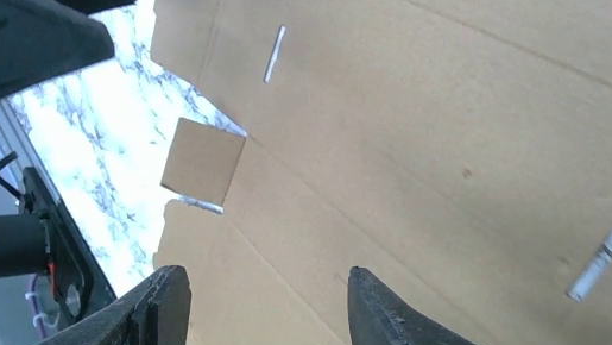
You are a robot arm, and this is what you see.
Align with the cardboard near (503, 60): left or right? right
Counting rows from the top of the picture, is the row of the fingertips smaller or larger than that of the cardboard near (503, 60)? larger
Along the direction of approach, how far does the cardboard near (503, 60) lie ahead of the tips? 72 mm
